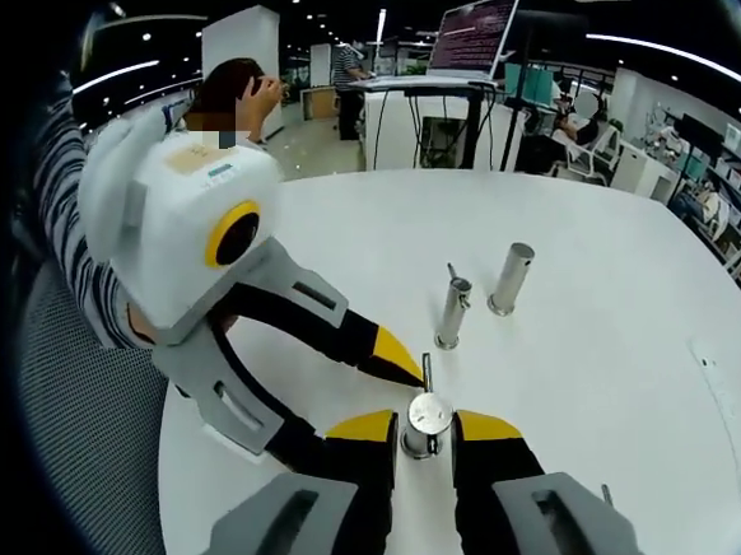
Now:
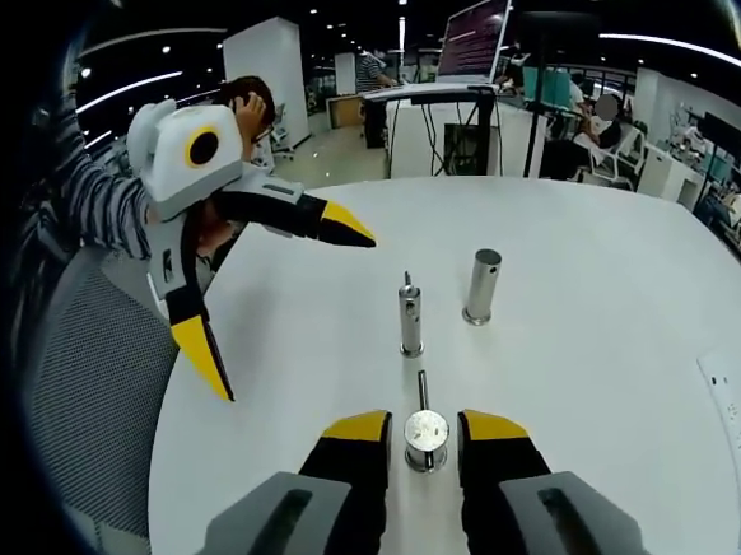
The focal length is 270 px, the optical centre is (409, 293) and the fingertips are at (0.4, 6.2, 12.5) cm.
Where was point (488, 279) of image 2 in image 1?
[520, 271]
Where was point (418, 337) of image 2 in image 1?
[456, 328]
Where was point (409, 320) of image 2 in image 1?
[459, 311]
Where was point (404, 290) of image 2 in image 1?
[456, 283]
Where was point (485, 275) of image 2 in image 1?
[519, 268]
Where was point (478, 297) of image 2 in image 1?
[506, 288]
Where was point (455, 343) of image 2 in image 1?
[484, 333]
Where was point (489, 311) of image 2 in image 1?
[514, 302]
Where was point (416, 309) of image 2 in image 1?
[467, 301]
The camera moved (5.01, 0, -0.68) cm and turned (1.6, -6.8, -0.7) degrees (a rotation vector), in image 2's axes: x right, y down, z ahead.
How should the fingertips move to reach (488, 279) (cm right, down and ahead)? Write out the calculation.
Match in image 1: (520, 271)
Lens distortion: too large to triangulate
Depth ≈ 19.1 cm
Right of the camera ≈ 5.8 cm
Down from the camera ≈ -1.0 cm
Offset = (right, down, depth) − fingertips = (5.8, -1.0, 19.1) − (0.4, 6.2, 12.5) = (5.4, -7.2, 6.6) cm
Between the fingers? no
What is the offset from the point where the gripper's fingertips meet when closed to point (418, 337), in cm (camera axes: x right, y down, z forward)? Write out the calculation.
Match in image 1: (456, 328)
Lens distortion: small
Without the rotation = (456, 328) rotated by (-1.6, 6.8, 0.7) degrees = (490, 338)
Shift in x = 490 − 418 = 72 px
Pixels from centre = 490 − 409 = 81 px
Depth = (focal length × move right − pixels from centre × move ahead) ÷ shift = (270 × 5.01 − 81 × (-0.68)) ÷ 72 = (1352.7 − (-55.08)) ÷ 72 = 1407.78 ÷ 72 = 19.6 cm
Right of the camera = (x − centre x) × depth ÷ focal length = (418 − 409) × 19.6 ÷ 270 = 0.7 cm
Down from the camera = (y − centre y) × depth ÷ focal length = (337 − 293) × 19.6 ÷ 270 = 3.2 cm
Offset = (right, down, depth) − fingertips = (0.7, 3.2, 19.6) − (0.4, 6.2, 12.5) = (0.3, -3.0, 7.1) cm
Between the fingers? no
